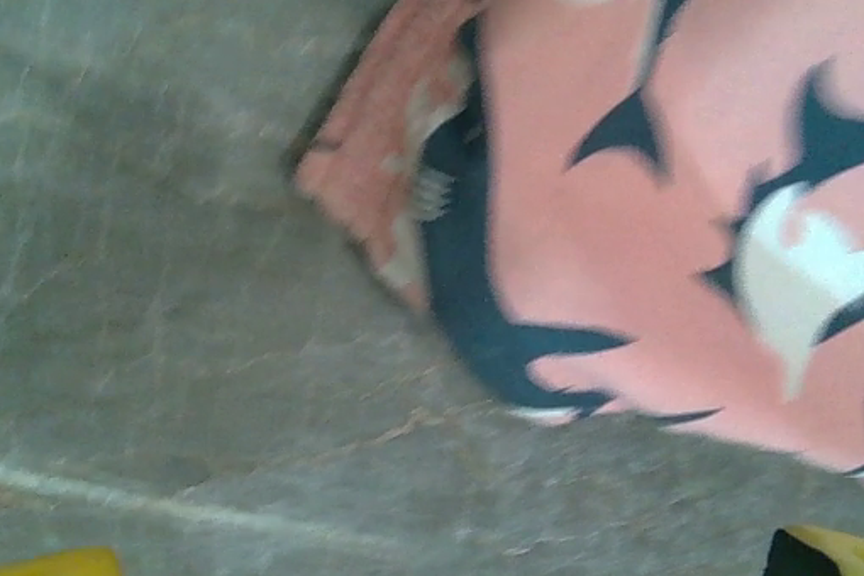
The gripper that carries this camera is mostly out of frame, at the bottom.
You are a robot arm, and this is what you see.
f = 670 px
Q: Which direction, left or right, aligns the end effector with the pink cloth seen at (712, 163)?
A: right
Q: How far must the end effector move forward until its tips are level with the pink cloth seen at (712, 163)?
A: 13.1 centimetres
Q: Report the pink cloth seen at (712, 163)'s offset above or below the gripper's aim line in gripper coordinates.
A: 2.7 centimetres up
